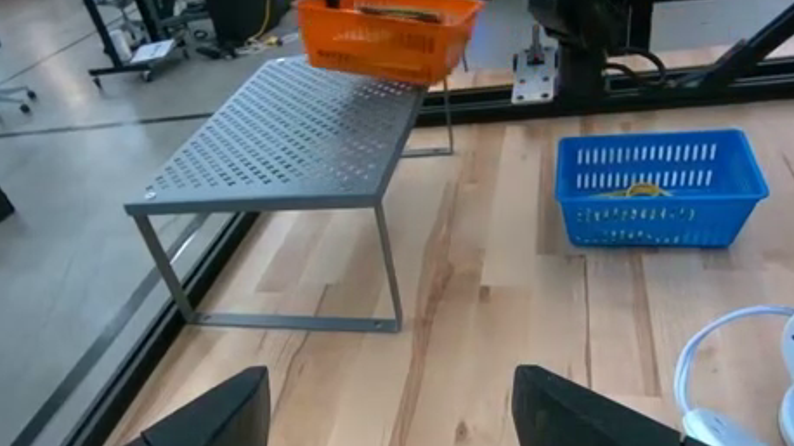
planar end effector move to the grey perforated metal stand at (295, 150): left 5.2 cm; up 0.4 cm
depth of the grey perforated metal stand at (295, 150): 46.6 cm
